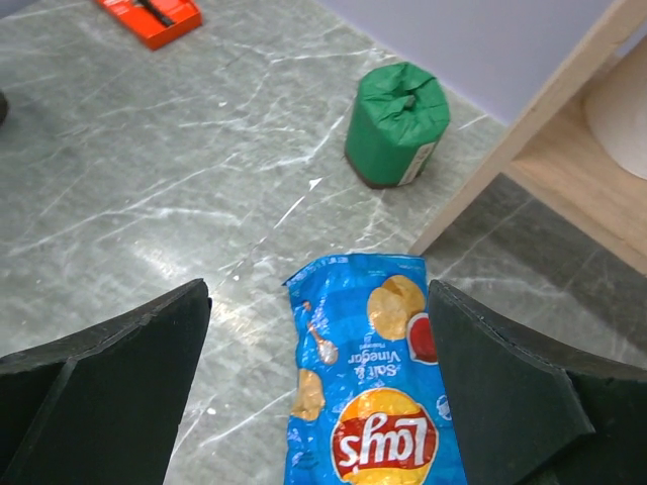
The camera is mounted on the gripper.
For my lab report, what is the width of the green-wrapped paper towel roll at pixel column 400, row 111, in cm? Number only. 10.8
